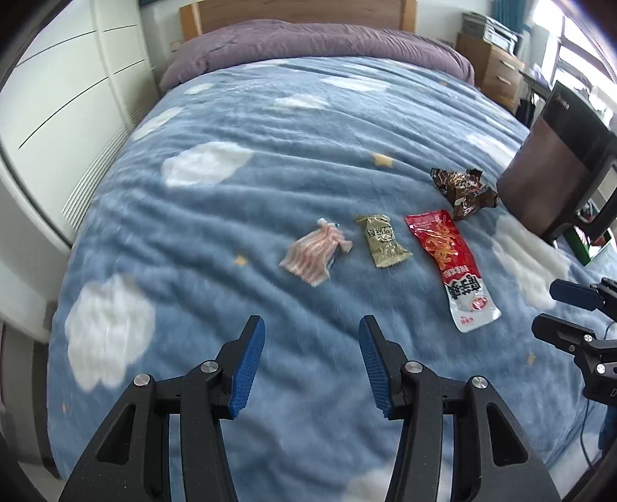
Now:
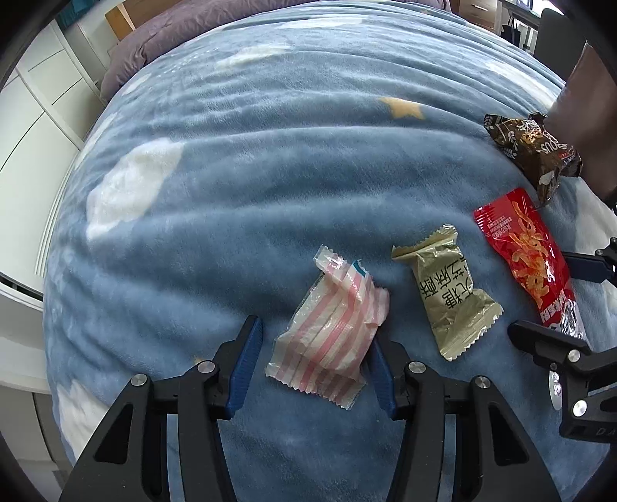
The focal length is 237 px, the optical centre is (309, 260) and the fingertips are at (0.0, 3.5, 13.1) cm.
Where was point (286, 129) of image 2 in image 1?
[315, 160]
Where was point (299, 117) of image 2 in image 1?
[324, 155]
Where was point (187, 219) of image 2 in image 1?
[253, 189]
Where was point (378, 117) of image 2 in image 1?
[366, 163]
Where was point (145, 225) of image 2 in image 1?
[222, 187]
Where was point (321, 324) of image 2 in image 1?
[313, 243]
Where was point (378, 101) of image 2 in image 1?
[369, 154]
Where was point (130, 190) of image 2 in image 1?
[208, 166]
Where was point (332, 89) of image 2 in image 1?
[346, 142]
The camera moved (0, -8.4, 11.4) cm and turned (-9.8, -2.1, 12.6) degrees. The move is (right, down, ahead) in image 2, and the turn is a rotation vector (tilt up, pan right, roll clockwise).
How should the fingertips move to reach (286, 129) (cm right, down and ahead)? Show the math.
Same point in image 1: (315, 160)
Lens distortion: too large to triangulate
Depth ≈ 15.0 cm
Right of the camera ≈ -1.7 cm
Down from the camera ≈ -9.3 cm
From the fingertips = (right, down, depth) - fingertips = (-1.7, -9.3, 15.0) - (0.0, 3.5, 13.1) = (-1.7, -12.8, 1.9) cm
Between the fingers? no
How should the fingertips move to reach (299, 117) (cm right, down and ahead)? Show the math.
Same point in image 1: (324, 155)
Lens distortion: too large to triangulate
Depth ≈ 15.3 cm
Right of the camera ≈ -0.8 cm
Down from the camera ≈ -10.6 cm
From the fingertips = (right, down, depth) - fingertips = (-0.8, -10.6, 15.3) - (0.0, 3.5, 13.1) = (-0.8, -14.1, 2.2) cm
Between the fingers? no
